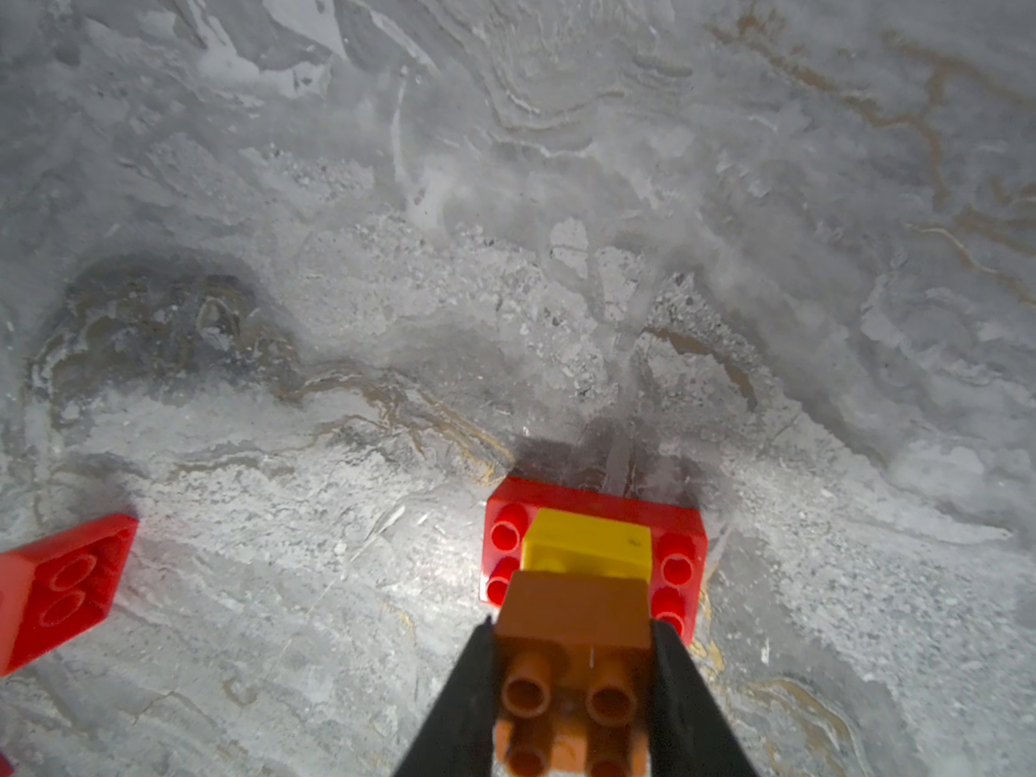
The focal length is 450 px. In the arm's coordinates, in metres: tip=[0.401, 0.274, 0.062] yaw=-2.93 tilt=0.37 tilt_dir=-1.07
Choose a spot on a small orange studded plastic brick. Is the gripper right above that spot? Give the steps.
Small orange studded plastic brick: pixel (572, 606)
Spot straight below the gripper: (580, 650)
Gap right in the image ≈ -0.002 m
Gap up in the image ≈ 0.012 m
Image right, in the arm's axes = (cos(yaw), sin(yaw)) = (cos(-2.93), sin(-2.93)) = (-0.978, -0.210)
Image up, in the arm's axes = (-sin(yaw), cos(yaw)) = (0.210, -0.978)
Move = gap right × image right + gap up × image up = -0.002 × (-0.978, -0.210) + 0.012 × (0.210, -0.978) = (0.004, -0.011) m
Goal = tip + move = (0.401, 0.274) + (0.004, -0.011) = (0.405, 0.263) m
Distance to move = √(0.004² + (-0.011)²) = 0.012 m
Lined up (within 0.02 m)? 0.012 < 0.02, so yes
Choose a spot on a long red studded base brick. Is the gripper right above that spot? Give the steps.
Long red studded base brick: pixel (594, 498)
Spot straight below the gripper: (580, 650)
Gap right in the image ≈ -0.001 m
Gap up in the image ≈ 0.016 m
Image right, in the arm's axes = (cos(yaw), sin(yaw)) = (cos(-2.93), sin(-2.93)) = (-0.978, -0.210)
Image up, in the arm's axes = (-sin(yaw), cos(yaw)) = (0.210, -0.978)
Move = gap right × image right + gap up × image up = -0.001 × (-0.978, -0.210) + 0.016 × (0.210, -0.978) = (0.004, -0.015) m
Goal = tip + move = (0.401, 0.274) + (0.004, -0.015) = (0.405, 0.259) m
Distance to move = √(0.004² + (-0.015)²) = 0.016 m
Lined up (within 0.02 m)? 0.016 < 0.02, so yes
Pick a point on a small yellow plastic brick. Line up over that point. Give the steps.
Small yellow plastic brick: pixel (583, 543)
Spot straight below the gripper: (580, 650)
Gap right in the image ≈ -0.001 m
Gap up in the image ≈ 0.016 m
Image right, in the arm's axes = (cos(yaw), sin(yaw)) = (cos(-2.93), sin(-2.93)) = (-0.978, -0.210)
Image up, in the arm's axes = (-sin(yaw), cos(yaw)) = (0.210, -0.978)
Move = gap right × image right + gap up × image up = -0.001 × (-0.978, -0.210) + 0.016 × (0.210, -0.978) = (0.004, -0.015) m
Goal = tip + move = (0.401, 0.274) + (0.004, -0.015) = (0.405, 0.259) m
Distance to move = √(0.004² + (-0.015)²) = 0.016 m
Lined up already (within 0.02 m)? 0.016 < 0.02, so yes
